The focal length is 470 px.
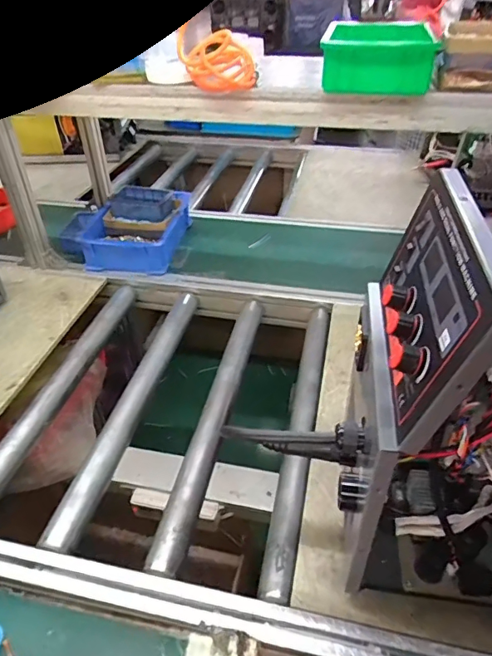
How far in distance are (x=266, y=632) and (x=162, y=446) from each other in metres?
1.131

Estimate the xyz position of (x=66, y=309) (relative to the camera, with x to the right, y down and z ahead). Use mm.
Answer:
(-385, -40, 1007)

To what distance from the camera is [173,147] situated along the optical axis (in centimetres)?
193.4

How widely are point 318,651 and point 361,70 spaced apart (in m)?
0.805

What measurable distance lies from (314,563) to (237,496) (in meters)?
0.350

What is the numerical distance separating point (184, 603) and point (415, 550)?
27.5 centimetres

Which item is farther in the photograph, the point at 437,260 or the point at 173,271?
the point at 173,271

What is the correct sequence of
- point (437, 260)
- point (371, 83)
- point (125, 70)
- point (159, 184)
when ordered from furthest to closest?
point (159, 184) → point (125, 70) → point (371, 83) → point (437, 260)

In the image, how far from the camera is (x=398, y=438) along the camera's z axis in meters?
0.372

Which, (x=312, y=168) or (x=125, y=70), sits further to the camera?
(x=312, y=168)

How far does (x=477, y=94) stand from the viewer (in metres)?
0.731

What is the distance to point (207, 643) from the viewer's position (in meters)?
0.493

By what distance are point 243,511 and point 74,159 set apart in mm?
1386

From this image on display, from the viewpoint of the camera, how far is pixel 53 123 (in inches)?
64.18

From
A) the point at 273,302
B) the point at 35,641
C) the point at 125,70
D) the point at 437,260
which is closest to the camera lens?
the point at 437,260

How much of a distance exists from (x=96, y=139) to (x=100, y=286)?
1.476 feet

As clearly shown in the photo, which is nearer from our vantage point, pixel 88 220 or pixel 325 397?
pixel 325 397

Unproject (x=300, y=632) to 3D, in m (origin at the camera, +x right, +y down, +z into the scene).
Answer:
(0.060, 0.337, 0.518)

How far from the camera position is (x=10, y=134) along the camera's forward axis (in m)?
0.940

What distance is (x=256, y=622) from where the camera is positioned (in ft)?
1.753

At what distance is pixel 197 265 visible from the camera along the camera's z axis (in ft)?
3.912

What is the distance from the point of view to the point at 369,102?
0.768m

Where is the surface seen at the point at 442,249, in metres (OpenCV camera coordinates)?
(0.164, -0.065, 0.391)
